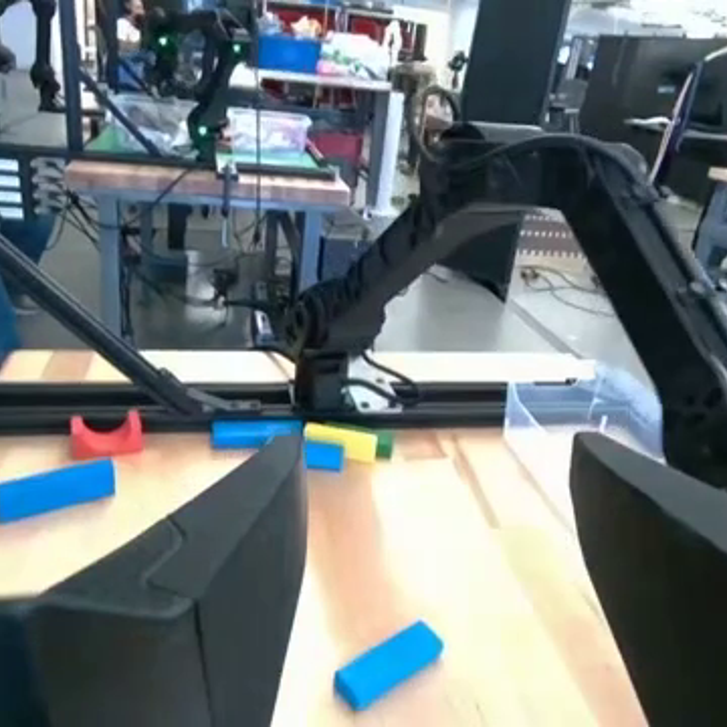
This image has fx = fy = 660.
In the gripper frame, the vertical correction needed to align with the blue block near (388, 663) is 0.28 meters down.
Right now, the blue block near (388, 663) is 0.36 meters from the gripper tips.
